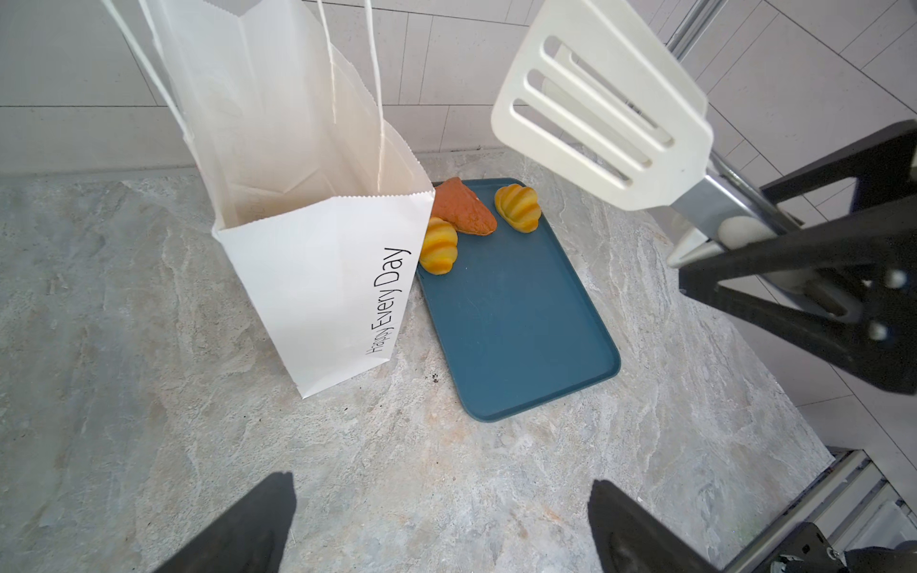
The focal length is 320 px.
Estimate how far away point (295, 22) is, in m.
0.25
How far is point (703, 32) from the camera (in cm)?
61.0
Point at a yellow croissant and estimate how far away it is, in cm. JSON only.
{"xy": [517, 199], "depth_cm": 55.3}
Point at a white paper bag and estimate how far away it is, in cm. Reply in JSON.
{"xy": [320, 228], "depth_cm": 16.8}
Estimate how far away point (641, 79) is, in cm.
11.9
